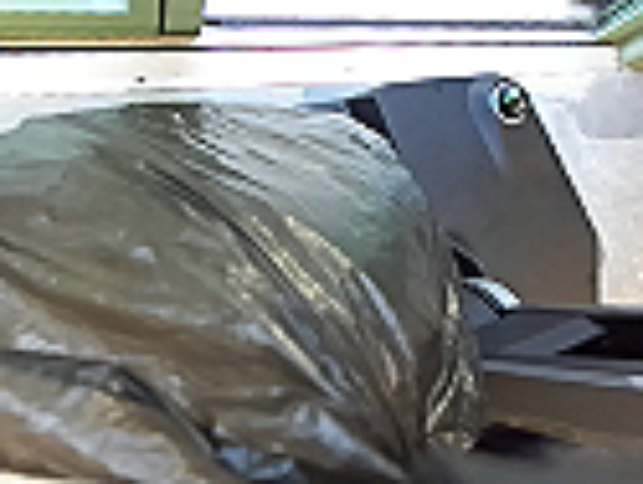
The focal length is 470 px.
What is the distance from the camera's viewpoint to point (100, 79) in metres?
0.72

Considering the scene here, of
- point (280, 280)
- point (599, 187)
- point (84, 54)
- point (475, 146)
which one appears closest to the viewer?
point (280, 280)

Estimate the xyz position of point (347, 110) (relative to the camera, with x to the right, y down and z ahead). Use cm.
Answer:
(3.0, -16.0, 57.4)

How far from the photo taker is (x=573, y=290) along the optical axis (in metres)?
0.58

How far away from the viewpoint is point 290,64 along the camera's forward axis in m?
0.84

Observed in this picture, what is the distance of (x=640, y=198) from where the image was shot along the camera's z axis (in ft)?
3.87

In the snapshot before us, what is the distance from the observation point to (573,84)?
45.68 inches

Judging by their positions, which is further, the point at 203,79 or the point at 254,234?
the point at 203,79

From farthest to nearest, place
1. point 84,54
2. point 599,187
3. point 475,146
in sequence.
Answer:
point 599,187, point 84,54, point 475,146

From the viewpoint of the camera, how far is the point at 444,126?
1.911ft

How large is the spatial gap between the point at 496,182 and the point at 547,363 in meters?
0.37

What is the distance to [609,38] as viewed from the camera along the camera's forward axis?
47.81 inches

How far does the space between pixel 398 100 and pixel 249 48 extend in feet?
1.22

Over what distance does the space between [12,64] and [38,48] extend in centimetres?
4.5

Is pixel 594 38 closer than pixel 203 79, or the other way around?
pixel 203 79

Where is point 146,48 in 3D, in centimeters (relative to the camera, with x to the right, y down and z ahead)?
(-28.9, -31.9, 75.1)

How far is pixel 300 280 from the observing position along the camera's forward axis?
14.7 cm

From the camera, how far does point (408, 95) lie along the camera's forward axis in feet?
1.90

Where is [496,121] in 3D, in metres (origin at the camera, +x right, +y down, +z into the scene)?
(0.220, -0.153, 0.608)

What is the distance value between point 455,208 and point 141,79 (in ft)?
1.75

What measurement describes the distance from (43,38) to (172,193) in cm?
69.0

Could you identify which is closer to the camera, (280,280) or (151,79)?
(280,280)

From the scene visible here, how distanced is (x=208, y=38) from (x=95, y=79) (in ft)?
0.67
